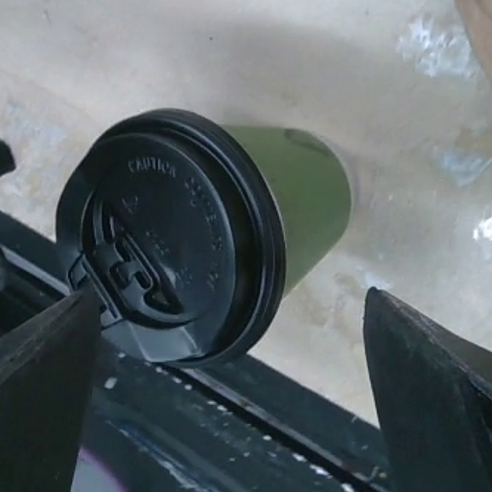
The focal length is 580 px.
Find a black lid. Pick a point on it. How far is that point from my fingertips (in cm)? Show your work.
Where the fingertips would meet: at (229, 303), depth ≈ 14.9 cm
Black lid: at (169, 225), depth ≈ 18.9 cm
Ahead = object depth - fingertip depth = 18.9 - 14.9 = 4.0 cm
Right of the fingertips ≈ -2.0 cm
Down from the fingertips ≈ -2.1 cm
Straight-line distance = √(ahead² + right² + down²) = √(4.0² + (-2.0)² + (-2.1)²) = 4.9 cm
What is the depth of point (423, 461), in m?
0.101
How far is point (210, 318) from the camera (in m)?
0.184
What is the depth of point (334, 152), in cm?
27.7
